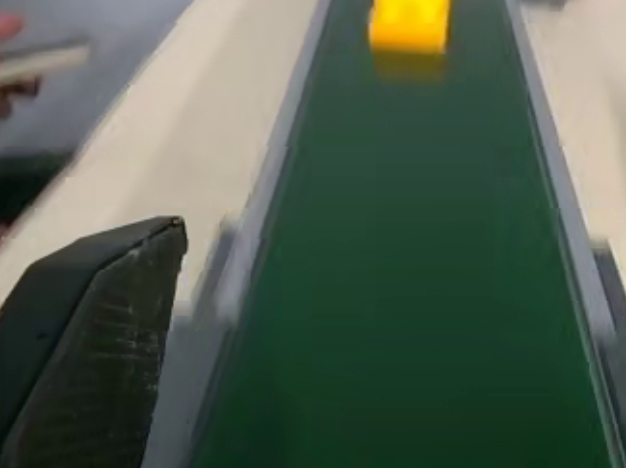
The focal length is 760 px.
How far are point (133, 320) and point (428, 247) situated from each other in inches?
4.48

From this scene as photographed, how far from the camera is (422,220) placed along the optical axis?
0.200m

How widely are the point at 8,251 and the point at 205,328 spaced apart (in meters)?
0.201

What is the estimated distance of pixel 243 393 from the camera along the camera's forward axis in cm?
15.4

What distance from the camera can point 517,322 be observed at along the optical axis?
167 millimetres

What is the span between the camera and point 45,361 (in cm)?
6.8

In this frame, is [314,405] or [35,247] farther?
[35,247]

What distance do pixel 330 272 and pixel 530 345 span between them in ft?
0.165

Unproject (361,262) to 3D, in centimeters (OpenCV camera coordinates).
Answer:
(1.2, 0.7, 18.7)

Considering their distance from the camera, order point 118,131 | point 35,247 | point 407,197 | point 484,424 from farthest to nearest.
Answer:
point 118,131 → point 35,247 → point 407,197 → point 484,424

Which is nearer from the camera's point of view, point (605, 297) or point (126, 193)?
point (605, 297)

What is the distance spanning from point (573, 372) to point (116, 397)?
10.4cm

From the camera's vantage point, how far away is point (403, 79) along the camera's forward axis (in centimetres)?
26.9

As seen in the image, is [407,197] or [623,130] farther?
[623,130]

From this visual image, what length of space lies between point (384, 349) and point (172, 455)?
0.048 meters

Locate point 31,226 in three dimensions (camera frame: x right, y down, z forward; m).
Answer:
(-0.125, -0.004, 0.351)

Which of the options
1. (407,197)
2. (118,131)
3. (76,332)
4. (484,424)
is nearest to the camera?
(76,332)

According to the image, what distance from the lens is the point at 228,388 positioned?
0.512ft

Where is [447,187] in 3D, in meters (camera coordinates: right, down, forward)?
(0.038, -0.013, 0.213)

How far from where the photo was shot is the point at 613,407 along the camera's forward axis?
0.146 m

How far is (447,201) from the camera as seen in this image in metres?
0.206

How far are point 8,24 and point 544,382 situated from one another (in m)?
0.587

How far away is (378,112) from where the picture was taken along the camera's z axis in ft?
0.822
